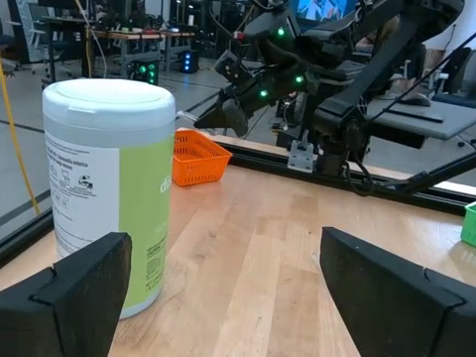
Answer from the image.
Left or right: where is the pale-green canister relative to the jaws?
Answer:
left
